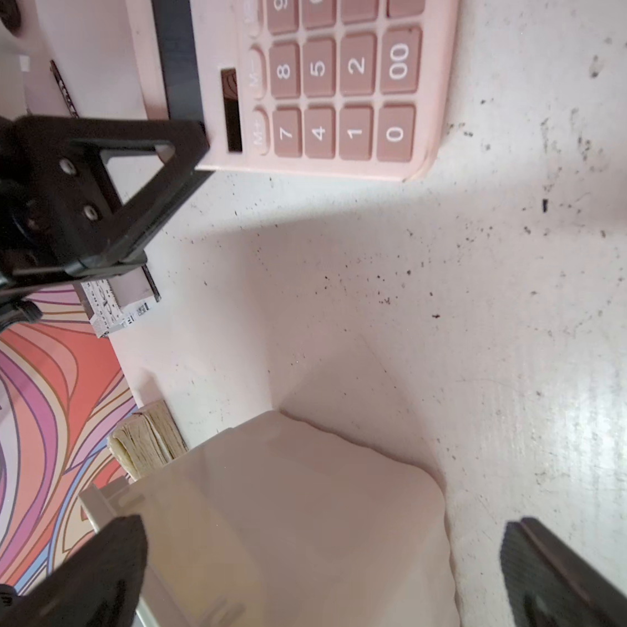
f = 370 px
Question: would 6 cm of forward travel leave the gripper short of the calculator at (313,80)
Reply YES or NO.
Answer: YES

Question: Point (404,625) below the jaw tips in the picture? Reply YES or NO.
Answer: YES

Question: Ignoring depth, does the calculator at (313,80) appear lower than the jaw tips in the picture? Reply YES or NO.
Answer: NO

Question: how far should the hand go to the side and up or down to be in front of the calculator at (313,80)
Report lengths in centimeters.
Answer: 0.9 left, then 10.4 up

